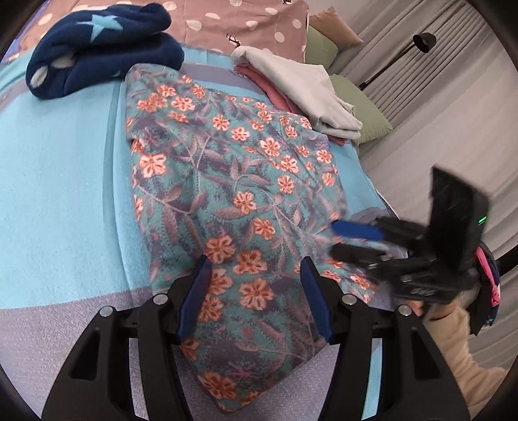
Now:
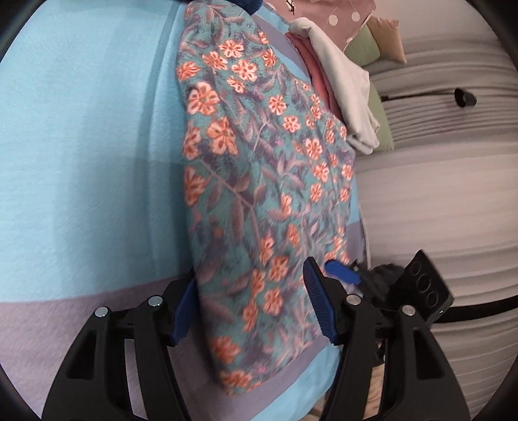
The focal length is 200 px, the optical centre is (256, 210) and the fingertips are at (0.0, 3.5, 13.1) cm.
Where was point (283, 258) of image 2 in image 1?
[253, 253]
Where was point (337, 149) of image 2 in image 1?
[304, 140]
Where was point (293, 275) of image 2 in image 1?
[280, 268]
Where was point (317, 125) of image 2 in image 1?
[271, 126]
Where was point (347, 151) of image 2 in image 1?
[316, 138]
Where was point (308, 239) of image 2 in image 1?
[292, 229]
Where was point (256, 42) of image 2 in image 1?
[183, 84]
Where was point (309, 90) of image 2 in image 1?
[251, 101]
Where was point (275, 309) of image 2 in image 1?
[260, 302]
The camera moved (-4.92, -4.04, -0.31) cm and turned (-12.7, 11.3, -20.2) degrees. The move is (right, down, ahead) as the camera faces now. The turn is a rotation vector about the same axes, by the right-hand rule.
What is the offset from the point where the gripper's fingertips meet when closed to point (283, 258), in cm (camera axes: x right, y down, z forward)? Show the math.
Match in image 1: (253, 253)
Lens distortion: small
With the camera's turn undone = (253, 253) rotated by (12.7, -11.3, 20.2) degrees = (207, 199)
Parallax in x = 207 - 283 = -76 px
Pixels from centre = 207 - 256 = -49 px
Depth = (focal length * move right - pixels from centre * move ahead) / parallax = (200 * (-4.92) - (-49) * (-0.31)) / (-76) = (-984 - 15.19) / (-76) = -999.19 / (-76) = 13.1 cm
Right of the camera = (x - centre x) * depth / focal length = (283 - 256) * 13.1 / 200 = 1.8 cm
Down from the camera = (y - centre y) * depth / focal length = (258 - 210) * 13.1 / 200 = 3.1 cm
From the fingertips = (right, down, depth) - fingertips = (1.8, 3.1, 13.1) - (0.0, 3.5, 13.1) = (1.8, -0.4, 0.0) cm
If I closed now, would that point be between the fingertips? yes
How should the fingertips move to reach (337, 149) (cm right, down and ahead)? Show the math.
Match in image 1: (304, 140)
Lens distortion: too large to triangulate
Estimated depth ~ 21.9 cm
Right of the camera ~ 9.8 cm
Down from the camera ~ -7.4 cm
From the fingertips = (right, down, depth) - fingertips = (9.8, -7.4, 21.9) - (0.0, 3.5, 13.1) = (9.8, -10.9, 8.8) cm
If I closed now, would that point be between the fingertips? no
